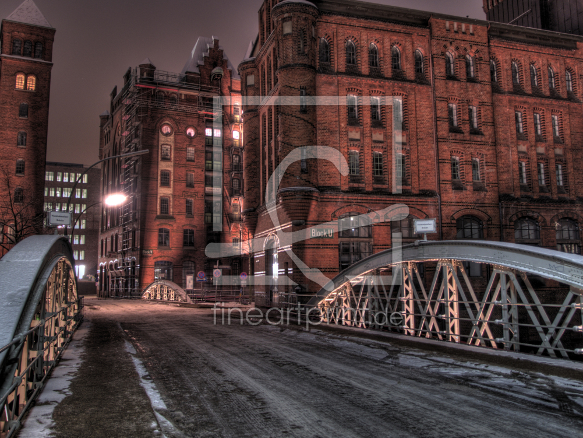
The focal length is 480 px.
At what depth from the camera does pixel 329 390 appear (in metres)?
7.14

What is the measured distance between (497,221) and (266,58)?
16556 mm

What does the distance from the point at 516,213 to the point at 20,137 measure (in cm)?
4165

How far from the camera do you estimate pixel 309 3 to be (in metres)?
24.7

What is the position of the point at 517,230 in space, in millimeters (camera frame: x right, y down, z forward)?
(13136, 638, 27726)

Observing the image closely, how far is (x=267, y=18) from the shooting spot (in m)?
29.2

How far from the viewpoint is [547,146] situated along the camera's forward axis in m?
29.0

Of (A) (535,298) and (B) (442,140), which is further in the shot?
(B) (442,140)

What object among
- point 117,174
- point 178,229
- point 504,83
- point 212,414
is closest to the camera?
point 212,414

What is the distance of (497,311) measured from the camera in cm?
2390

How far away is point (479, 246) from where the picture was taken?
36.5ft

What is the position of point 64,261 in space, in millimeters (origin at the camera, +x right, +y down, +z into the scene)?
(-4488, 840, 9763)

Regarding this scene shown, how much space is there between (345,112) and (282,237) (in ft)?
24.3

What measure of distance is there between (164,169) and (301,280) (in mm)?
28006

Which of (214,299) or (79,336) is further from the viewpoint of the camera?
(214,299)

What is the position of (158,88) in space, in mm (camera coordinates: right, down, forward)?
(-12975, -12728, 47658)

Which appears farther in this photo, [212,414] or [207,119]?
[207,119]

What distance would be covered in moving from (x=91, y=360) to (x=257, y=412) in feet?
17.5

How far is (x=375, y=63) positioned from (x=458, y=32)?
5642 millimetres

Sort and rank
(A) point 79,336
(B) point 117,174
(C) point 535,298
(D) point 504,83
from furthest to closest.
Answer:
(B) point 117,174
(D) point 504,83
(A) point 79,336
(C) point 535,298

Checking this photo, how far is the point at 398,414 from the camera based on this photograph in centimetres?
587

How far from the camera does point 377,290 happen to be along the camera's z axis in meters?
14.9

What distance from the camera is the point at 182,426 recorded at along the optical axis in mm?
5677
